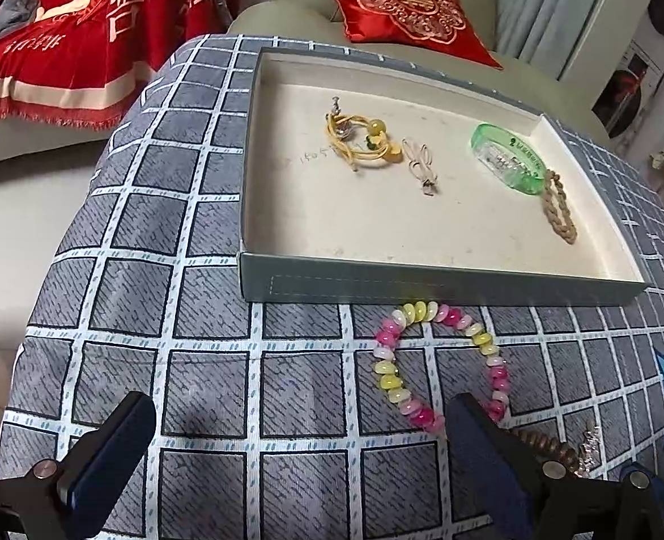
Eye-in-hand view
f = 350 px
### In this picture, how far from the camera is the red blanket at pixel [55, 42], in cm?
About 50.7 cm.

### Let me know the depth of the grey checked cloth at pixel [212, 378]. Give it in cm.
Estimated at 12.9 cm.

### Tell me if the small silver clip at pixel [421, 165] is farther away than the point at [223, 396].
Yes.

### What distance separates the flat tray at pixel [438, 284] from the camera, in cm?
Around 14.8 cm.

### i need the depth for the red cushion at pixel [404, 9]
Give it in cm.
66.9 cm, roughly.

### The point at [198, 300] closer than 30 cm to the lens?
Yes.

